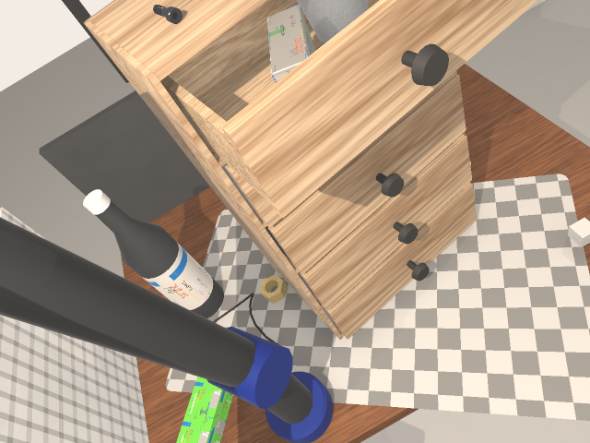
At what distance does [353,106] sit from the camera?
0.325 meters

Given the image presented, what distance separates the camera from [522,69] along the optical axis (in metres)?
2.140

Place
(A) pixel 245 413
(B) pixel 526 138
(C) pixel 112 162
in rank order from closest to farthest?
(A) pixel 245 413, (B) pixel 526 138, (C) pixel 112 162

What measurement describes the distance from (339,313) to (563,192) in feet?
1.294

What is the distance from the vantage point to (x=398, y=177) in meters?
0.510

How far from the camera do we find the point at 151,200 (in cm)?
110.2

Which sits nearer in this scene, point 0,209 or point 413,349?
point 413,349

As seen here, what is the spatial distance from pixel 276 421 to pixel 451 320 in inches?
11.00

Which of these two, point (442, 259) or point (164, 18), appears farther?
point (442, 259)

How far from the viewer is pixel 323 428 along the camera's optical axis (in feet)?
2.025

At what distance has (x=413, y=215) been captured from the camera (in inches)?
24.27

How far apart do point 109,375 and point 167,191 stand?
422 mm

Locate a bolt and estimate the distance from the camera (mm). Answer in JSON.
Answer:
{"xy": [169, 13], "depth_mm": 376}

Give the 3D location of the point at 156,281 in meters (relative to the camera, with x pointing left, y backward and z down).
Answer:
(0.214, -0.715, 0.093)

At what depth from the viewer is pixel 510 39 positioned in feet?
7.517

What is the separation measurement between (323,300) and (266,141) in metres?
0.341

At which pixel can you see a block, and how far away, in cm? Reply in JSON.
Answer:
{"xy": [580, 232], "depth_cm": 63.6}

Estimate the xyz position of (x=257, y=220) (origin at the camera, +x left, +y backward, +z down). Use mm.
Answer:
(38, -476, -1)

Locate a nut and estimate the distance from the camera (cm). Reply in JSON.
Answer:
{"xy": [269, 285], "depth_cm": 79.5}

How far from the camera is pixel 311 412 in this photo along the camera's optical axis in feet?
2.019
